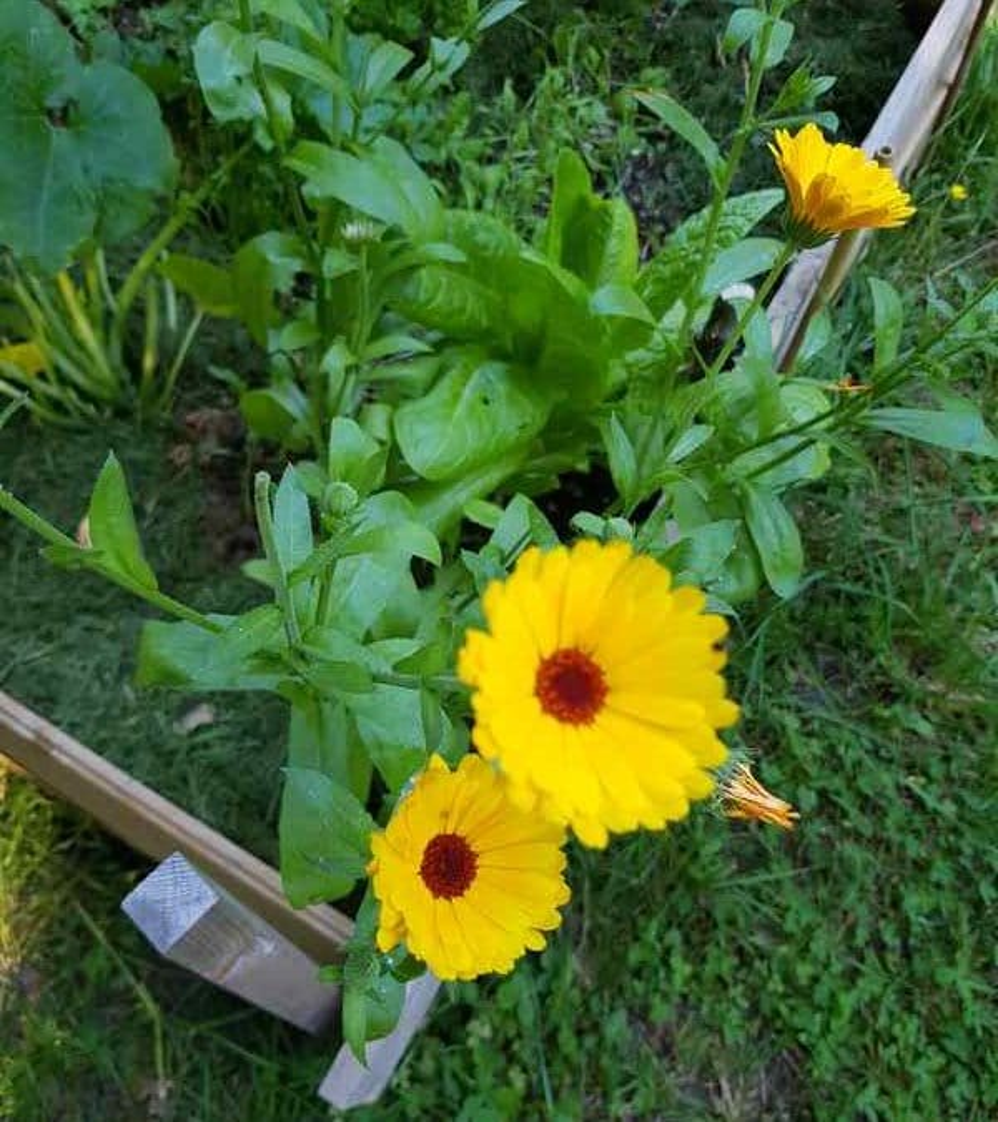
Need to know how much deeper the broad green leaf at pixel column 469, row 418 is than the green stem at pixel column 275, row 556. Give it in cm. Don't use digits.
twenty-one centimetres
depth from camera for the dark orange flower center at pixel column 571, row 687
Give it in cm. Don't use digits.
forty-three centimetres
Find the depth of the wilted flower head at pixel column 755, row 800. Give it in cm. Don't use digits.
fifty-three centimetres
Quick one: the large yellow flower head at pixel column 599, row 688 or the spot at column 724, row 265, which is farther out from the camera?
the spot at column 724, row 265
which of the spot at column 609, row 338 and the spot at column 945, row 702 does the camera see from farther away
the spot at column 945, row 702
